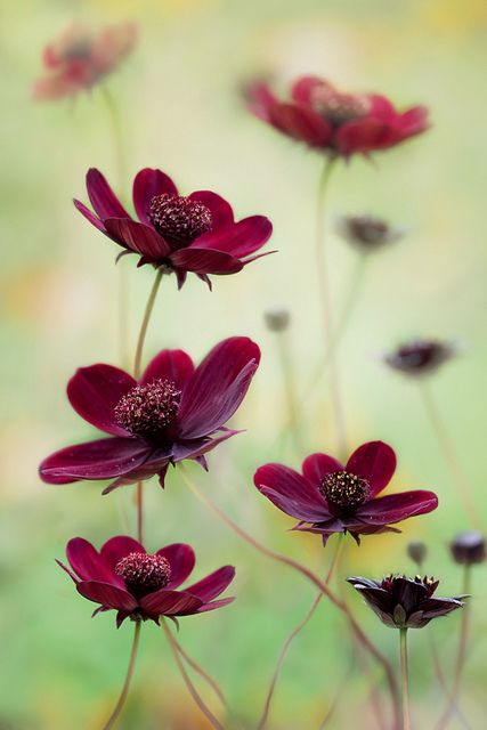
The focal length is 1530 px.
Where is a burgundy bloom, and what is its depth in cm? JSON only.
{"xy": [154, 413], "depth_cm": 27.0}
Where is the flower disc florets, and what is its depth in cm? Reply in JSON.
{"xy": [148, 407], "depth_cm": 27.0}
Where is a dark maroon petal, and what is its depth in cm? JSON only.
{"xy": [95, 460], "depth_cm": 27.9}
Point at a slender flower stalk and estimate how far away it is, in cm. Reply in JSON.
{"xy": [313, 580], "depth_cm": 26.3}
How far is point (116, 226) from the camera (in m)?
0.258
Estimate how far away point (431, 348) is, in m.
0.399
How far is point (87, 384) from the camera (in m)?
0.282
